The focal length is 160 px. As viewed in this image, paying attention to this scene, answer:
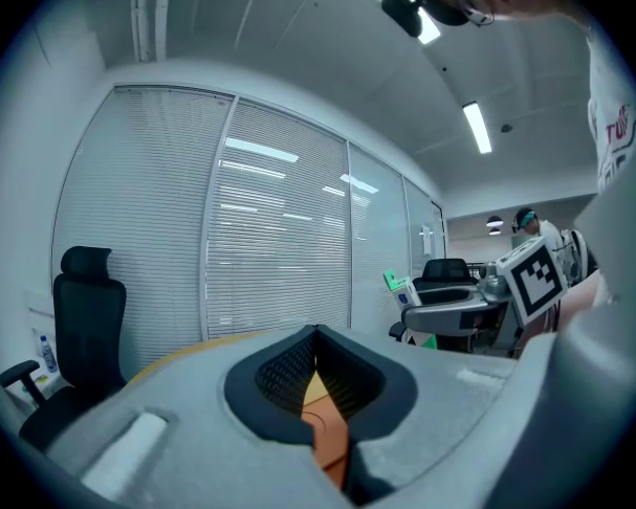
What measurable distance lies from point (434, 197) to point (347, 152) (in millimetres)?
2738

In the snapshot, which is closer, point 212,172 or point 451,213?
point 212,172

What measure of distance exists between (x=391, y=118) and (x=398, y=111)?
195 mm

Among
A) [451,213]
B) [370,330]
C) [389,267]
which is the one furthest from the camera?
[451,213]

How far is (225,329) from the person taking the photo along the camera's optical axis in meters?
0.828

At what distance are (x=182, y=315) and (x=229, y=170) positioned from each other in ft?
3.056

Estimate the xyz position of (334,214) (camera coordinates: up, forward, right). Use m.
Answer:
(0.346, 1.320, 0.143)

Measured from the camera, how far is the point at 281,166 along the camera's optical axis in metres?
1.074

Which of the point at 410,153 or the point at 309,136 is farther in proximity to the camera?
the point at 410,153

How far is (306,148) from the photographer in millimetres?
1202

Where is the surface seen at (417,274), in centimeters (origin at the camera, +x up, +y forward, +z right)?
(-31.7, 213.3, 148.6)

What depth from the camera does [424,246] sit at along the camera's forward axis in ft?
7.696

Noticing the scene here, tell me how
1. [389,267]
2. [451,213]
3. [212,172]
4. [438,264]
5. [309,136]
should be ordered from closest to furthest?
[212,172], [438,264], [309,136], [389,267], [451,213]

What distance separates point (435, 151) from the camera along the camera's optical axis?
282.0 cm

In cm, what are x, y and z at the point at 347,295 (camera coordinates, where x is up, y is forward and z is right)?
(-36.4, 135.2, 25.6)

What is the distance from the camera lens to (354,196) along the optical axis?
147.2 cm

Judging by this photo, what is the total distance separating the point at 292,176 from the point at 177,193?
2.598 feet

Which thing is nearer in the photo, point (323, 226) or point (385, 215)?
point (323, 226)

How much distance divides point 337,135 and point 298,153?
1.951 feet

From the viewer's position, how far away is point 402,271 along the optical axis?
6.195 ft

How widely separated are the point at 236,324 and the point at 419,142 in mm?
4424

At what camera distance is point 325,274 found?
48.68 inches

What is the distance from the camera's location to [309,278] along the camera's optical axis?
3.800 feet
